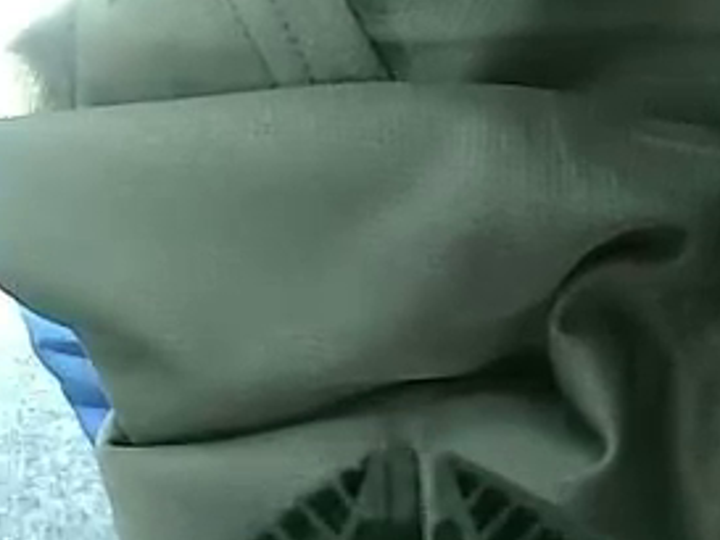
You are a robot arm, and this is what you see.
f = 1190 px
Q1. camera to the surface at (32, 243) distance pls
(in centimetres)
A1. 19.5

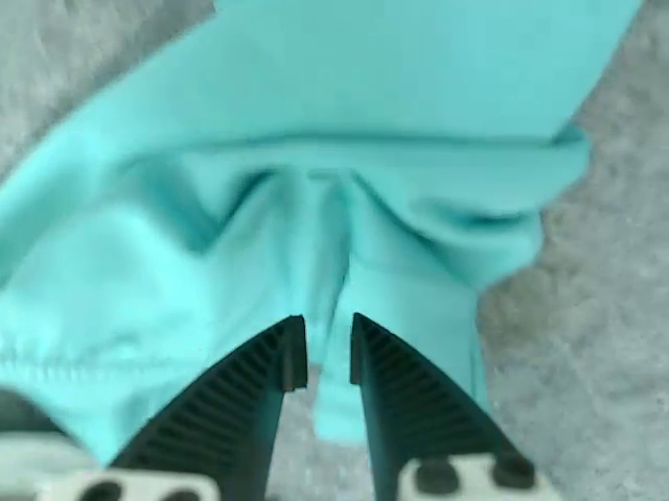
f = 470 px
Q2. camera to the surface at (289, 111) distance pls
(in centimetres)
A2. 16.4

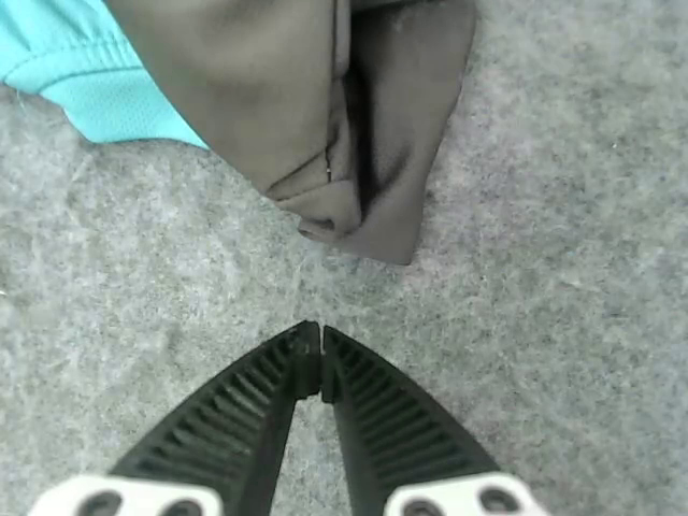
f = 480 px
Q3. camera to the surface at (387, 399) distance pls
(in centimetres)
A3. 9.9

